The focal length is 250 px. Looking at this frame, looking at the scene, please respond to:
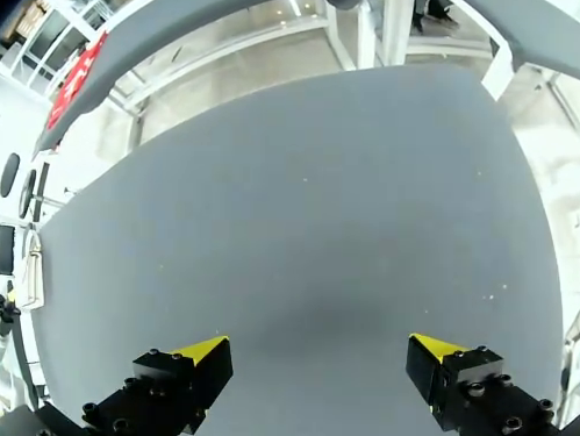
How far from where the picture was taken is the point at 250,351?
0.219 m

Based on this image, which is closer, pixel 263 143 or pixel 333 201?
pixel 333 201

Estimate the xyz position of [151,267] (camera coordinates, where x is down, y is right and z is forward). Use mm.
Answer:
(57, -177, 273)

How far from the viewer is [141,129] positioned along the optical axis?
4.956ft

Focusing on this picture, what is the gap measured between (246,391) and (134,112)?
199.4 centimetres

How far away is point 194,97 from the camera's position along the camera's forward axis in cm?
142.5

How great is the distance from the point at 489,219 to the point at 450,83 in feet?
0.636

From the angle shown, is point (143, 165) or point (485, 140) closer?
point (485, 140)

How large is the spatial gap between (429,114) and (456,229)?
14.1cm

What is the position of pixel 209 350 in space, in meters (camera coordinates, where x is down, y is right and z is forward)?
(0.056, -0.037, 0.092)

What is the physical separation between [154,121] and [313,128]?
1699 mm

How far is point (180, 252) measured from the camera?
266 millimetres

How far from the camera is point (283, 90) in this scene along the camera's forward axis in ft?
0.958

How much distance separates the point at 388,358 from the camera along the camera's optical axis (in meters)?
0.187

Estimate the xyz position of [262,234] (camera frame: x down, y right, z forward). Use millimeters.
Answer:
(16, -28, 247)

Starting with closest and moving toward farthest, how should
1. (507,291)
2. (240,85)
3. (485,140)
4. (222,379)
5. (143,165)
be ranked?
1. (222,379)
2. (507,291)
3. (485,140)
4. (143,165)
5. (240,85)

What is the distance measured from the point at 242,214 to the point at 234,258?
0.047 meters

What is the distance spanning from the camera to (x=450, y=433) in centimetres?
14.0

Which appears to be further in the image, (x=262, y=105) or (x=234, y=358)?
(x=262, y=105)

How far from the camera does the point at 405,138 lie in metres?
0.238

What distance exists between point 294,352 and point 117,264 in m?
0.279

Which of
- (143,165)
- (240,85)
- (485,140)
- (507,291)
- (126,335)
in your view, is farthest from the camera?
(240,85)

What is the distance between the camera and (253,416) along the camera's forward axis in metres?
0.199
